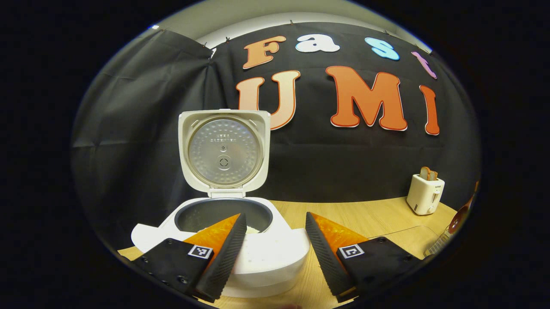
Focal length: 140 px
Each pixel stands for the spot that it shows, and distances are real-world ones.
how far away is the spot at pixel 220,114 from the spot at pixel 305,203
Tell me briefly.
Answer:
About 59.0 cm apart.
Using depth, how far is the spot at pixel 328,159 from the spot at pixel 303,177? Tell me briefly.
Answer:
Estimated: 14.7 cm.
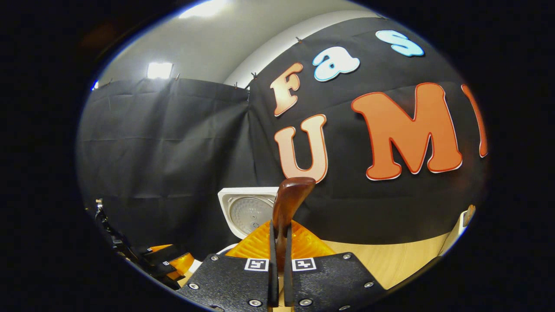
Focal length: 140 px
how far away is the spot at pixel 341,146 from the spot at pixel 209,136
Tell me briefly.
Answer:
About 83.6 cm apart.
Using depth, how far is the spot at pixel 199,175 from the spot at pixel 253,139? Tell me briefly.
Answer:
Estimated: 46.9 cm.
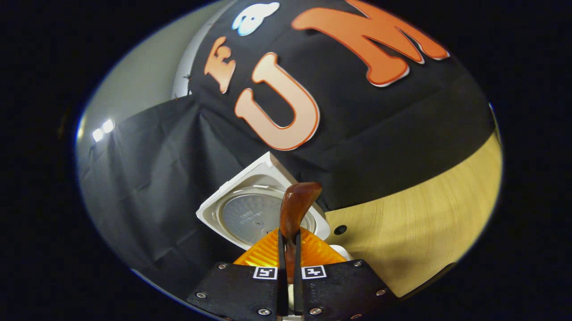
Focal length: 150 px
how far away is the spot at pixel 282,85 from the spot at pixel 389,105
Tell me briefly.
Answer:
About 29.8 cm apart.
Using depth, how far is the spot at pixel 193,205 from the spot at pixel 300,271? Tell me briefly.
Answer:
Estimated: 84.8 cm.
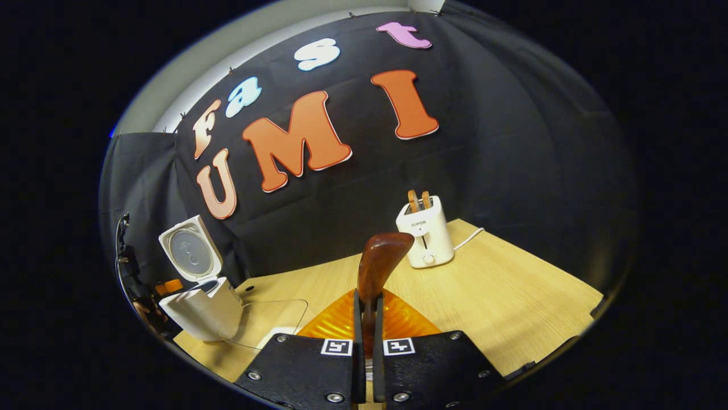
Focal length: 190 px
how far away is the spot at pixel 252,187 from the spot at pixel 243,216
Tell me briefly.
Answer:
About 16.6 cm apart.
Using depth, how far is the spot at pixel 429,124 from the spot at pixel 445,228? Tell me briefly.
Answer:
Estimated: 38.8 cm.
